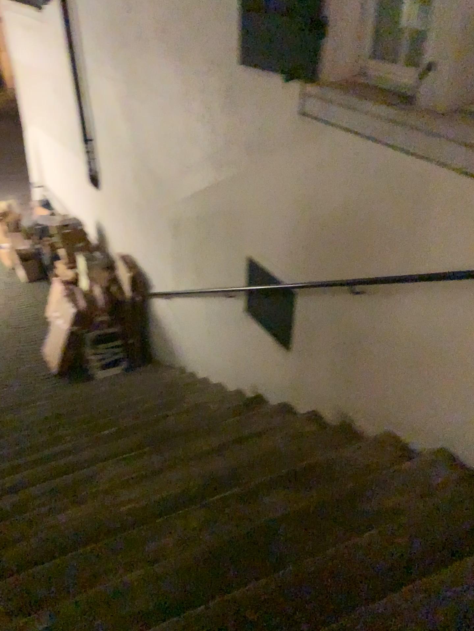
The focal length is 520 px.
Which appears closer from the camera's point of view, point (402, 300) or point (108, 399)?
point (402, 300)

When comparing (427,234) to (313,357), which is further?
(313,357)

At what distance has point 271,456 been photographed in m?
2.83

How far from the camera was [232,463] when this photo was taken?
2822 mm

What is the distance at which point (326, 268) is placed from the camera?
279cm

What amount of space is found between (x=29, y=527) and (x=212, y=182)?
2.36m

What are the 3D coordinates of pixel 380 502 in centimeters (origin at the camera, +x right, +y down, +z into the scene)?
(59, 79, 213)

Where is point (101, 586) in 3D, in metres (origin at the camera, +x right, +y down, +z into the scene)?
(-0.50, 1.02, 1.92)

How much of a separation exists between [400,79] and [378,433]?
1.72m

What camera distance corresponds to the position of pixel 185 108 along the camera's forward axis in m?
3.66

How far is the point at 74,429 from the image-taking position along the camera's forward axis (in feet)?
13.3

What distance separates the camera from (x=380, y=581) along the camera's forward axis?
1625mm

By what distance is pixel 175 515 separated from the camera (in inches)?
91.0

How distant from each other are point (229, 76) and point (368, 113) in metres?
1.15

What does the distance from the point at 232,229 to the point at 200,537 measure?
207cm

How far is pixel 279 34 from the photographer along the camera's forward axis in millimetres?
2537

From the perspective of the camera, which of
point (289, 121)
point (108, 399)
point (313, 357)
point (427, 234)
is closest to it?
point (427, 234)

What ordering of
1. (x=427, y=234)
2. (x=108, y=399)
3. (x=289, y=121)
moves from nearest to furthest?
(x=427, y=234) < (x=289, y=121) < (x=108, y=399)

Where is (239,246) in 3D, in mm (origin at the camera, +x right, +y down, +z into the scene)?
(24, -421, 3537)

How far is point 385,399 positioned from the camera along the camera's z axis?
262 centimetres

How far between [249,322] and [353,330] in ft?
3.65

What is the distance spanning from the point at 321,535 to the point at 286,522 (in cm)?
15
